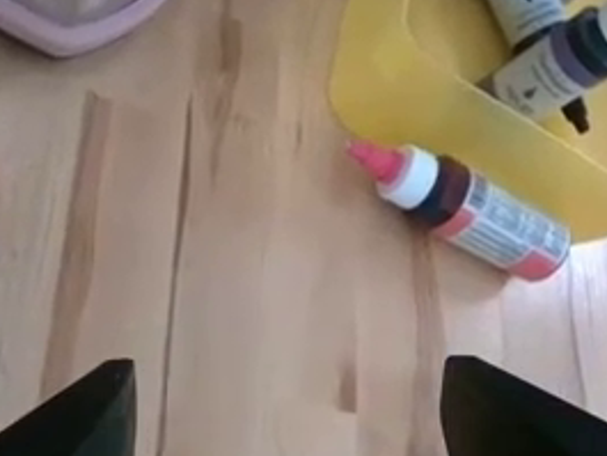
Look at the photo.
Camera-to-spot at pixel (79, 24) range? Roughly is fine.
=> approximately 11 in
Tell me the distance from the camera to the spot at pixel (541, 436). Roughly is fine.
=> approximately 3 in
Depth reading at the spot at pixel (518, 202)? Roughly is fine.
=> approximately 14 in
